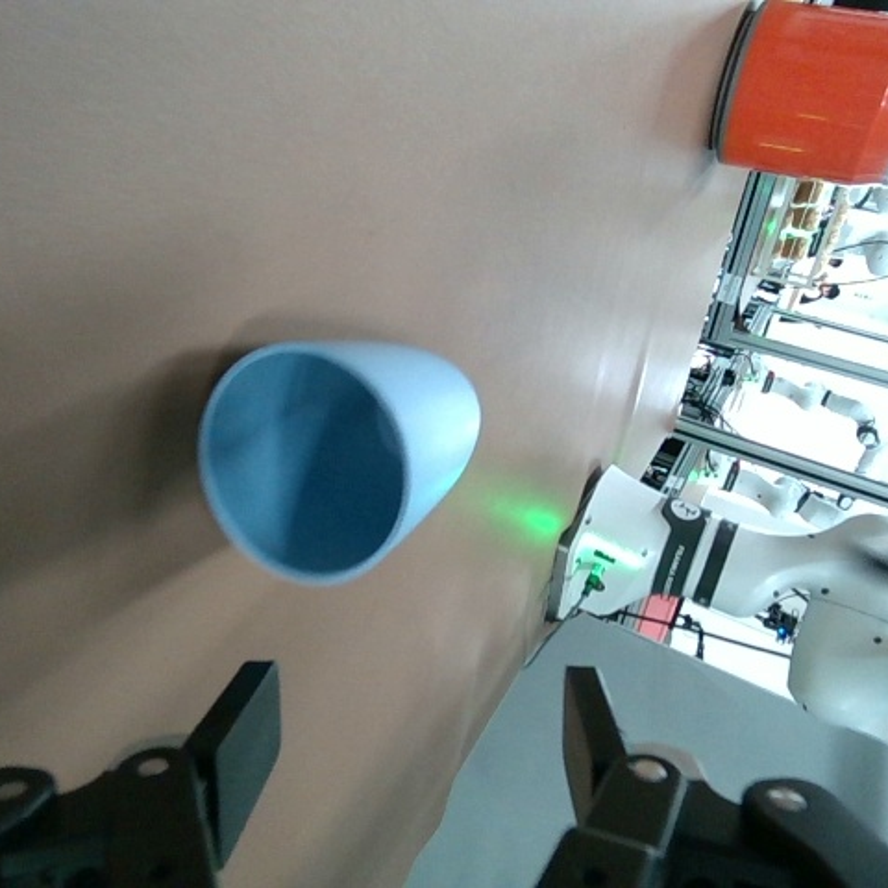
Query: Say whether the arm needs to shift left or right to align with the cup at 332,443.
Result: left
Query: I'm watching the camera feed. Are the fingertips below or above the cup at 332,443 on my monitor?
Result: below
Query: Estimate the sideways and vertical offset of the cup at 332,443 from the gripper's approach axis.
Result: 0.038 metres left, 0.057 metres up
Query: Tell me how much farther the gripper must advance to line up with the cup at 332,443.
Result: 0.101 metres
